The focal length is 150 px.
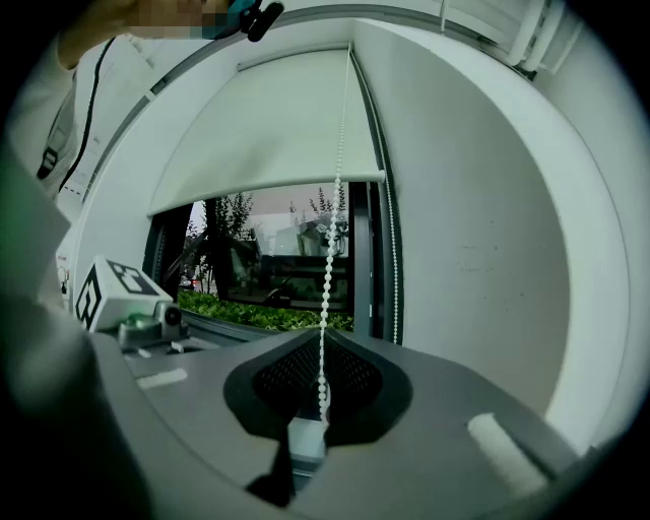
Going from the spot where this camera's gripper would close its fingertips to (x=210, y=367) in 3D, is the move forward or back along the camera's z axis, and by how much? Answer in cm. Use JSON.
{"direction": "back", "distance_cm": 6.6}

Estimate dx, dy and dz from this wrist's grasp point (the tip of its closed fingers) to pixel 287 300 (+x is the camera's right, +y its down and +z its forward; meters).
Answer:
(-0.162, 0.135, 0.538)

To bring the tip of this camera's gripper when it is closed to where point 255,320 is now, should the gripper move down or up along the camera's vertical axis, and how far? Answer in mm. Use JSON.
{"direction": "down", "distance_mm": 268}

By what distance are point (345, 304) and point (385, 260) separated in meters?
0.421

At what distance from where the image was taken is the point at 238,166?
0.956 ft

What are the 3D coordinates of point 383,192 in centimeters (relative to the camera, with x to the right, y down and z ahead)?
(11.0, -12.6, 27.7)

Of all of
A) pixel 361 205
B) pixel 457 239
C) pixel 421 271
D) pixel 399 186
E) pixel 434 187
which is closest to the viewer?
pixel 457 239

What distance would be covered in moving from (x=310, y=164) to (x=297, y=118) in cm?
17.7

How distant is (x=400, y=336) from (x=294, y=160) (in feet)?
1.249

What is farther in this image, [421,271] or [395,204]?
[395,204]

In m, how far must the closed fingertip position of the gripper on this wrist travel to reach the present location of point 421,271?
0.158

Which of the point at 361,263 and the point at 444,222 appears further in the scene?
the point at 361,263

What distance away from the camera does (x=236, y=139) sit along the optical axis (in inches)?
12.36

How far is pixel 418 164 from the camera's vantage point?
0.170 metres

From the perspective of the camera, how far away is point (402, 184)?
0.784 feet

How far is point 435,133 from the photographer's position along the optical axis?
0.118m

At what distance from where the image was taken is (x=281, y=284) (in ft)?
2.117

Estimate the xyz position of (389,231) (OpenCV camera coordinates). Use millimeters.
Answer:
(112, -46, 262)

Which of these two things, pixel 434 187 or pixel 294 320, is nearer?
pixel 434 187

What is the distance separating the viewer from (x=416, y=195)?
0.625 ft

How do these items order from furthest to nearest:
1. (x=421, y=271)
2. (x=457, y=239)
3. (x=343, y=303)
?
(x=343, y=303), (x=421, y=271), (x=457, y=239)

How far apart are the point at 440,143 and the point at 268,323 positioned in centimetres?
83.4

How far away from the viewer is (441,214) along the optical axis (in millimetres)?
136

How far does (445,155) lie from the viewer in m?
0.112

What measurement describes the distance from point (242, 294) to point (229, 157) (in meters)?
0.564

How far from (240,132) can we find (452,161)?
48.3 centimetres

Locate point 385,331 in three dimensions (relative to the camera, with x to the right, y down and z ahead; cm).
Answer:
(9.7, 12.4, 23.2)
